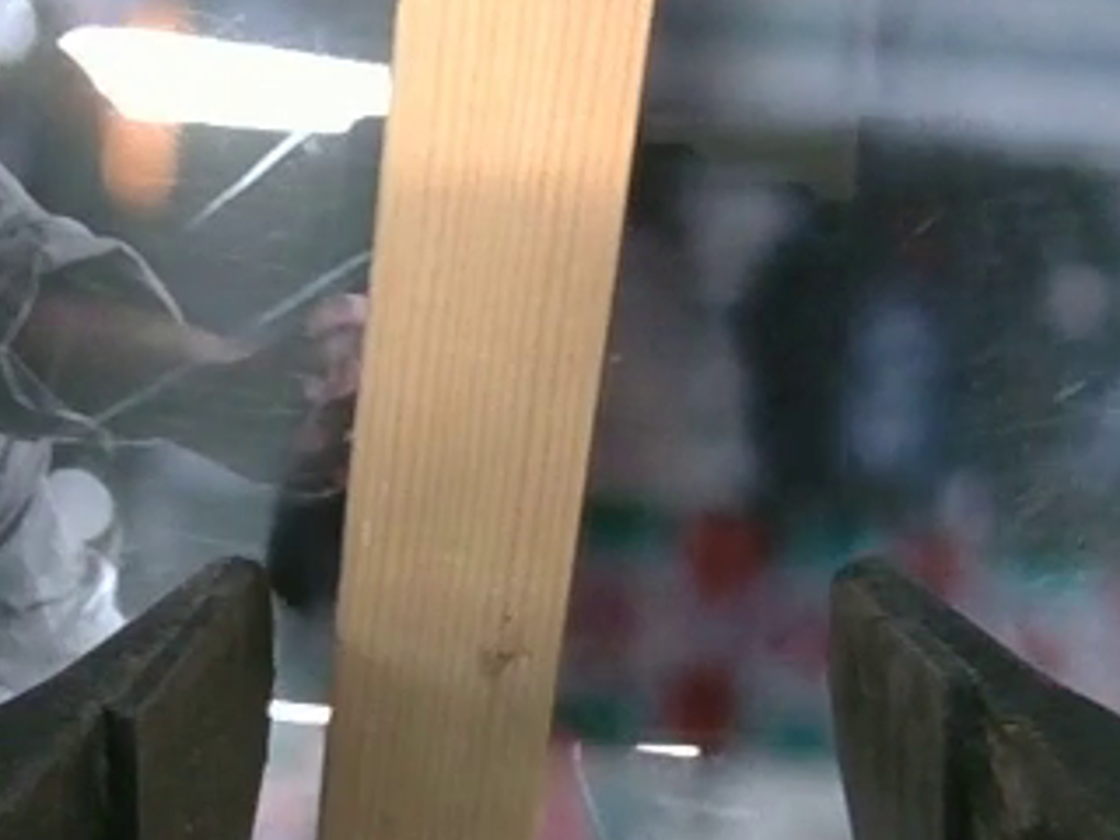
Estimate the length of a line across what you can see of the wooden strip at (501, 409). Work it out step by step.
Physical size ≈ 1.9 cm
Edge pixels: (367, 391), (589, 421)
Size in pixels = sqrt((589 - 367)^2 + (421 - 391)^2) = 224 px
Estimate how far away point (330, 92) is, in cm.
14.4
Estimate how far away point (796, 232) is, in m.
0.145
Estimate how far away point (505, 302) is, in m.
0.125
